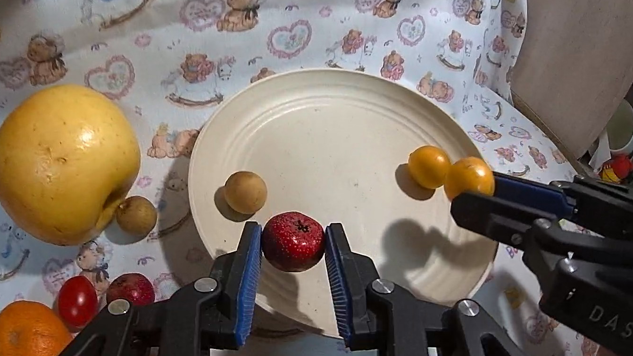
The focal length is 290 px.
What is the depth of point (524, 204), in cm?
11.3
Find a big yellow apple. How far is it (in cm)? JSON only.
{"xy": [64, 157], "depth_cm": 9.6}
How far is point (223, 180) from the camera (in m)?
0.168
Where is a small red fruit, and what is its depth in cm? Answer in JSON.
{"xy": [292, 237], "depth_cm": 11.1}
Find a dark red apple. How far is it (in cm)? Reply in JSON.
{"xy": [132, 286], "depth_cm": 11.3}
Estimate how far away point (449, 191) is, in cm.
13.2
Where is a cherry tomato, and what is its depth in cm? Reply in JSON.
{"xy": [78, 297], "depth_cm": 10.6}
